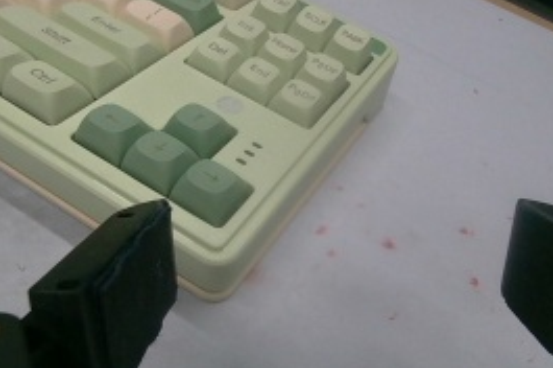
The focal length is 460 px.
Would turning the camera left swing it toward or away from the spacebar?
toward
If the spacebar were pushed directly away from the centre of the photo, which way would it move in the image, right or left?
left
